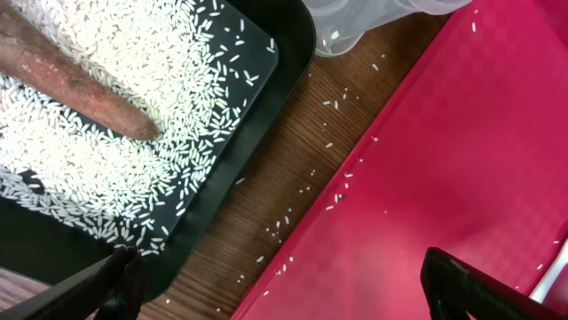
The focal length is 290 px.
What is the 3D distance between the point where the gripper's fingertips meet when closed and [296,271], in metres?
0.131

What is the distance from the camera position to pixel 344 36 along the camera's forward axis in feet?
0.625

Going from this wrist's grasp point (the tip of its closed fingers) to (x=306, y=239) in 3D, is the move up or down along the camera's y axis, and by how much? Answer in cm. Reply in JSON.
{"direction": "down", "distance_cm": 2.5}

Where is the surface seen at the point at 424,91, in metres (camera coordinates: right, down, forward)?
(0.110, -0.055, 0.225)

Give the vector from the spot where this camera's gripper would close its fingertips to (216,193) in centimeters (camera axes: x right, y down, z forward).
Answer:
(-4.0, -1.5, 7.5)

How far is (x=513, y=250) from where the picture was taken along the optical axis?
27.6 cm

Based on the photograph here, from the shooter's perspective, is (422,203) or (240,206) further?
(422,203)

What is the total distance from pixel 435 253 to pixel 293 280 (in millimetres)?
148

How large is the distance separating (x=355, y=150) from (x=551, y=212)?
230mm

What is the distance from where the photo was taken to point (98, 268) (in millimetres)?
75

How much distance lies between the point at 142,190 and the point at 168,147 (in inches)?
1.24

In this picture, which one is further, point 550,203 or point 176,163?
point 550,203

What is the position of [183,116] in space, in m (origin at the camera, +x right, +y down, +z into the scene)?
(-0.063, -0.027, 0.178)

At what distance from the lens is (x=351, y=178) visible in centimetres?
21.8

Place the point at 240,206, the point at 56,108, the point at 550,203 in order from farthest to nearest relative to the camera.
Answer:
the point at 550,203 → the point at 240,206 → the point at 56,108

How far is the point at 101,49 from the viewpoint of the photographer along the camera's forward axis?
0.159 meters

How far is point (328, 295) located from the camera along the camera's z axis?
0.227m

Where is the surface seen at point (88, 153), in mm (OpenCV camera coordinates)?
(-114, -4, 166)

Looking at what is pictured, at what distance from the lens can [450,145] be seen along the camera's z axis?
0.782 feet

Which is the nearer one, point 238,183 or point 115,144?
point 115,144

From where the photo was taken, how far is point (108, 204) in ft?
0.570

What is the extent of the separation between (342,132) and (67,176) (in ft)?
0.581

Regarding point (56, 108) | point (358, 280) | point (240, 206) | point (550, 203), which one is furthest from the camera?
point (550, 203)

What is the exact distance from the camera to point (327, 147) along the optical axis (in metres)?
0.211

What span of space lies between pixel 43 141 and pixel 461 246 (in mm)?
323

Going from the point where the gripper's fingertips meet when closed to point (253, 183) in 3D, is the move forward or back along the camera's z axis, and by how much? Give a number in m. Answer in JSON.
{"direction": "forward", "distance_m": 0.105}

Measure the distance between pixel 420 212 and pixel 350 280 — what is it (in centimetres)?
8.1
